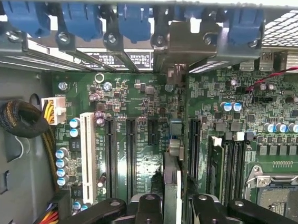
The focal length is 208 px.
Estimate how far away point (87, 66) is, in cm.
16.5
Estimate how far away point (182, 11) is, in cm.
8.1
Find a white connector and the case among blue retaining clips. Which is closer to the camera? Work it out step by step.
White connector: at (87, 152), depth ~ 19.3 cm
Case among blue retaining clips: at (192, 41), depth ~ 8.9 cm
Compare the depths: 8.9 < 19.3
Closer to the camera: case among blue retaining clips
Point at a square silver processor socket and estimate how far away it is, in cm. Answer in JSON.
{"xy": [282, 186], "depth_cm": 21.7}
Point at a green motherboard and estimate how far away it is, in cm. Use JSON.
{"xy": [142, 94], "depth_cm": 20.0}
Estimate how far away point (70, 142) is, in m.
0.199
